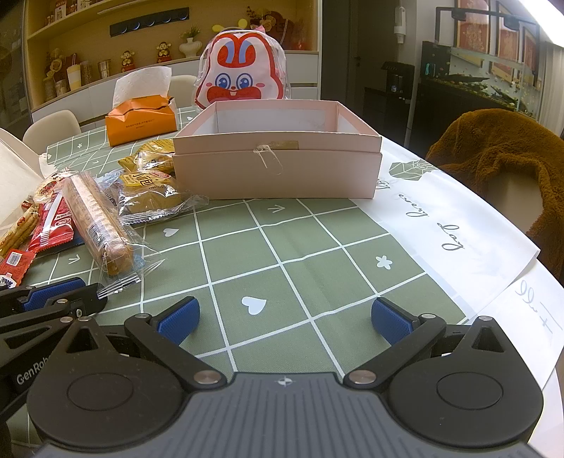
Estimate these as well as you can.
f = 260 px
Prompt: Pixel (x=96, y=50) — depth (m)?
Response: 0.938

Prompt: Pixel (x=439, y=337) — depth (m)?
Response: 0.071

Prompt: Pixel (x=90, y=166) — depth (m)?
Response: 0.367

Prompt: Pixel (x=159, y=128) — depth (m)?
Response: 0.461

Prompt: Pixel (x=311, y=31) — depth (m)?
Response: 1.142

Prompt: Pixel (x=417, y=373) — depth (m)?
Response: 0.053

